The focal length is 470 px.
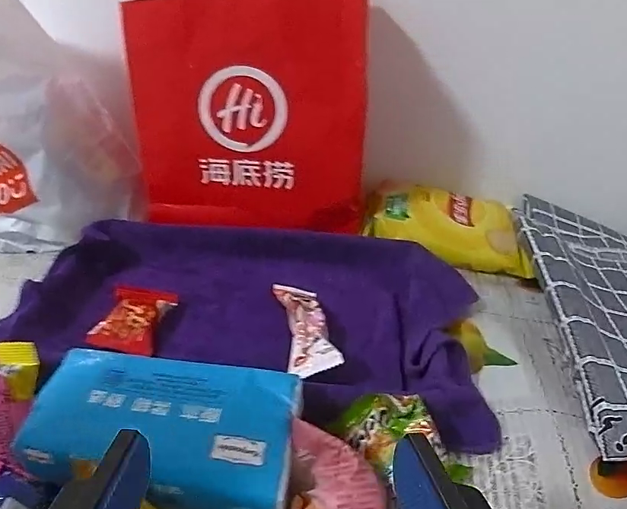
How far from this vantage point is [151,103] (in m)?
0.427

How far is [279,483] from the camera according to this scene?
0.661 feet

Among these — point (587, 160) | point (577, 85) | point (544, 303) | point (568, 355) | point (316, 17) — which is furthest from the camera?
point (587, 160)

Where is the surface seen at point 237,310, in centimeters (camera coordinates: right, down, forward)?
(-6.5, 4.8, 39.9)

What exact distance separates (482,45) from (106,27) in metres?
0.429

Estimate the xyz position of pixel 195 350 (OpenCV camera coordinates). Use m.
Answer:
(-0.092, 0.074, 0.355)

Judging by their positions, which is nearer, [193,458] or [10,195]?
[193,458]

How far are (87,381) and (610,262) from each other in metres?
0.538

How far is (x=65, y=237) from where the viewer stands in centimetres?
48.0

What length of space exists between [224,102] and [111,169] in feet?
0.519

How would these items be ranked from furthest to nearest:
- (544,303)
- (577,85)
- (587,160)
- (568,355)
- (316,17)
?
(587,160)
(577,85)
(544,303)
(316,17)
(568,355)

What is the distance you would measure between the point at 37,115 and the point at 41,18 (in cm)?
19.1

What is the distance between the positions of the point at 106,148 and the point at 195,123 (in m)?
0.121

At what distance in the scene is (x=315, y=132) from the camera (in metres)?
0.420

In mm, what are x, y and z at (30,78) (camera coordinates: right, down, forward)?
(-277, -189, 389)

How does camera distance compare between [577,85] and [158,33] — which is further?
[577,85]

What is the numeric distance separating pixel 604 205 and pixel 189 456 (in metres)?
0.577

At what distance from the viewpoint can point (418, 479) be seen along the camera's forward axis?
94 mm

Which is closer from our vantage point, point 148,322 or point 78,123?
point 148,322

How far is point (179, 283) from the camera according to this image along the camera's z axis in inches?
17.08

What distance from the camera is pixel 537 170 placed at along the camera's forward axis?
0.526 meters

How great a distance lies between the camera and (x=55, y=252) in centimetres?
49.3

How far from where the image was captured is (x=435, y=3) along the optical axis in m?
0.442
